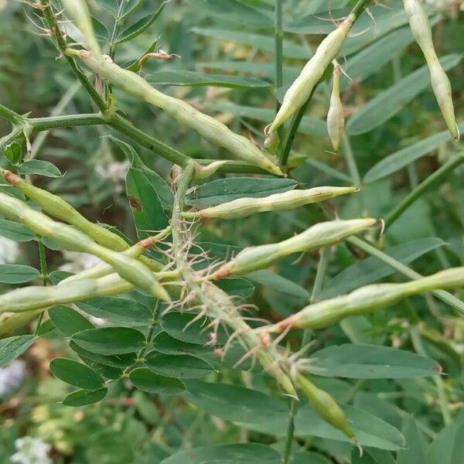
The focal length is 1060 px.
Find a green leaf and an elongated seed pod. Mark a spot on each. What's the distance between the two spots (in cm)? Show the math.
Green leaf: at (323, 429), depth ≈ 18.4 cm
Elongated seed pod: at (179, 112), depth ≈ 16.7 cm
Offset across the image ≈ 5.8 cm
Depth offset = 18.4 - 16.7 = 1.7 cm
Straight-line distance = sqrt(offset across the image^2 + depth offset^2) = sqrt(5.8^2 + 1.7^2) = 6.0 cm
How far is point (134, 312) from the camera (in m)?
0.164
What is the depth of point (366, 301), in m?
0.137
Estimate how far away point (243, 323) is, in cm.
13.7
